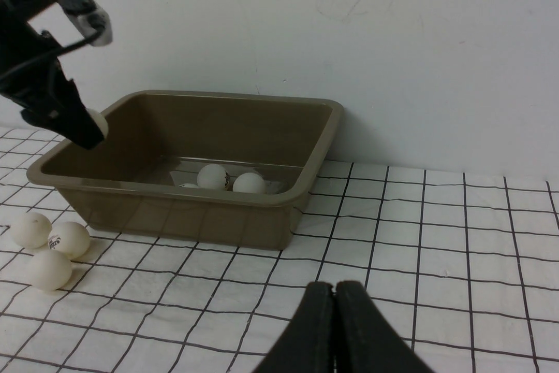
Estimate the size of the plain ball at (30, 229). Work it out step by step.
True size ≈ 4.1 cm
Edge pixels: (12, 222), (47, 236)
Size in pixels = sqrt((47 - 12)^2 + (236 - 222)^2) = 38 px
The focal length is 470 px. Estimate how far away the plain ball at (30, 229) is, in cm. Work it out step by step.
Distance from the camera = focal length * true size / size in pixels = 470 * 4.1 / 38 = 50.7 cm
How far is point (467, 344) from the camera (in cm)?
39.4
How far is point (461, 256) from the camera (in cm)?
48.2
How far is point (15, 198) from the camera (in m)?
0.637
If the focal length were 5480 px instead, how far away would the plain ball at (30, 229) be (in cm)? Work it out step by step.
Distance from the camera = focal length * true size / size in pixels = 5480 * 4.1 / 38 = 591.3 cm
